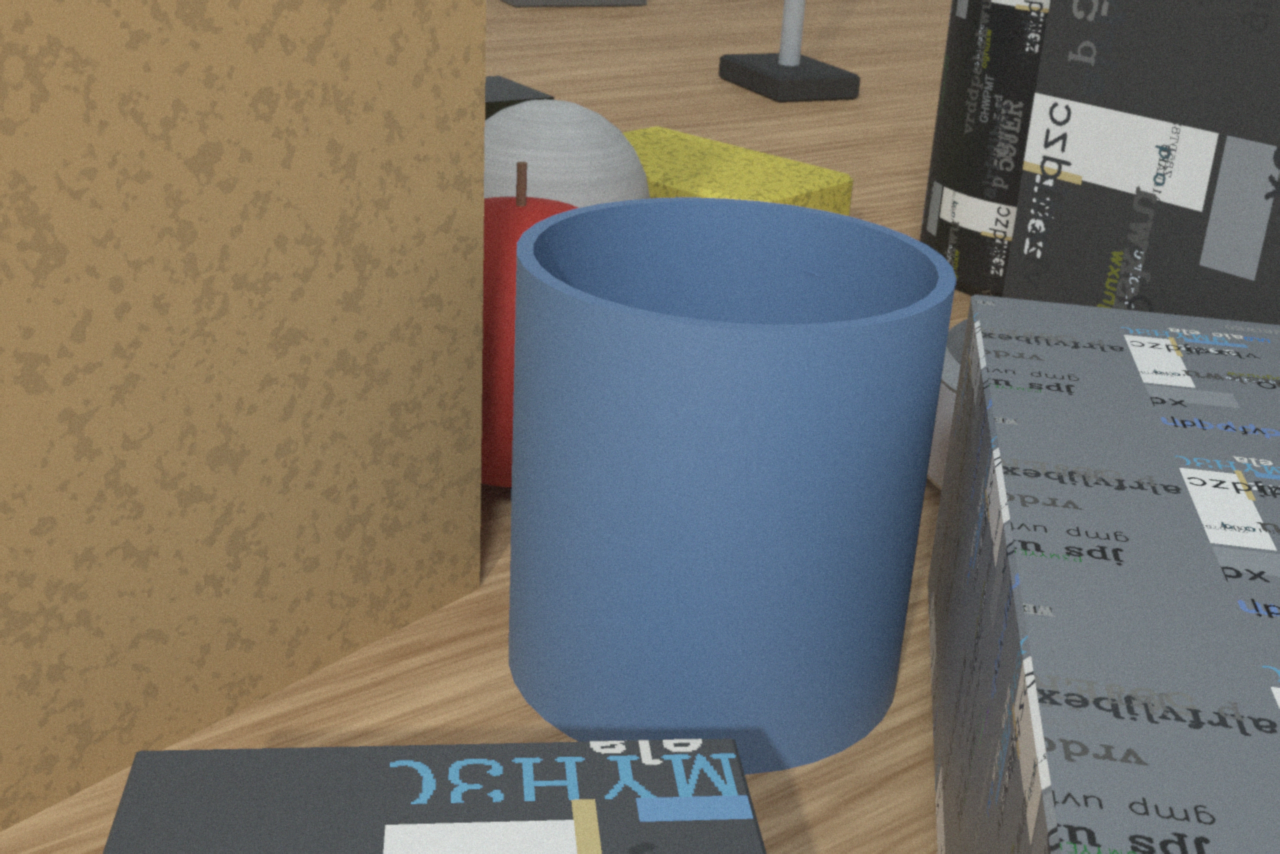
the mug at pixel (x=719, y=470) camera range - 24.0 centimetres.
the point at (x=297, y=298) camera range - 25.6 centimetres.
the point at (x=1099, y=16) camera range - 41.6 centimetres.
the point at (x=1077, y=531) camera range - 20.7 centimetres.
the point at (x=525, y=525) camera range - 27.0 centimetres.
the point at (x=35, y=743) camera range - 24.1 centimetres.
